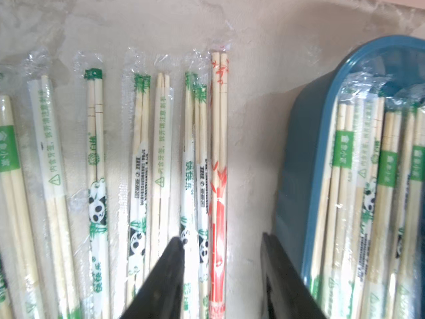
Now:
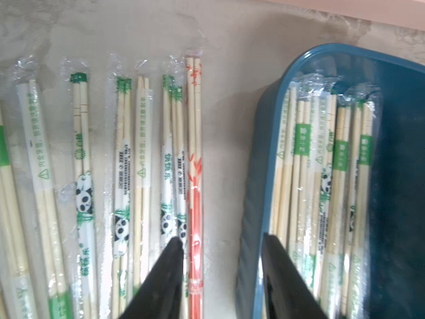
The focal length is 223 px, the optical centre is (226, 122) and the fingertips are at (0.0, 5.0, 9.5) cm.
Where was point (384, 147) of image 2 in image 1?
out of view
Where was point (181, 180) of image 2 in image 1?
[203, 191]
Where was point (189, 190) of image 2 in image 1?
[212, 202]
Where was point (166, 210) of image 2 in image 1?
[186, 224]
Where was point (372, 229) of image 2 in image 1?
[424, 256]
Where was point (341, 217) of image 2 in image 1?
[387, 240]
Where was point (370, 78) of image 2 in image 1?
out of view
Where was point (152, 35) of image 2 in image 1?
[174, 26]
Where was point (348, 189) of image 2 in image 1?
[395, 208]
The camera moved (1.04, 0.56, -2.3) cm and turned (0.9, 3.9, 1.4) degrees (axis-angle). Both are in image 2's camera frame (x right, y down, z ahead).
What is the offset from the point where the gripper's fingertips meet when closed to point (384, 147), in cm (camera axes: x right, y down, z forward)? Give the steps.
Same point in image 1: out of view, so can't triangulate
Depth by eye ≈ 22.6 cm
Right of the camera ≈ 16.1 cm
Down from the camera ≈ 2.4 cm
From the fingertips = (right, down, depth) − fingertips = (16.1, 2.4, 22.6) − (0.0, 5.0, 9.5) = (16.1, -2.6, 13.1) cm
Would closing now pinch that exact spot? no
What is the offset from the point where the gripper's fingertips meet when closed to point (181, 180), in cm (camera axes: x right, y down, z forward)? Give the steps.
Same point in image 1: (203, 191)
Lens distortion: small
With the camera's turn undone = (203, 191) rotated by (-0.9, -3.9, -1.4) degrees = (189, 196)
Disparity in y = 196 − 180 = 16 px
Pixels from centre = 196 − 122 = 74 px
Depth = (focal length × move down − pixels from centre × move ahead) ÷ disparity = (223 × 0.56 − 74 × (-2.3)) ÷ 16 = (124.88 − (-170.2)) ÷ 16 = 295.08 ÷ 16 = 18.4 cm
Right of the camera ≈ -3.7 cm
Down from the camera ≈ 4.5 cm
From the fingertips = (right, down, depth) − fingertips = (-3.7, 4.5, 18.4) − (0.0, 5.0, 9.5) = (-3.7, -0.5, 8.9) cm
Would closing now pinch that exact spot? no
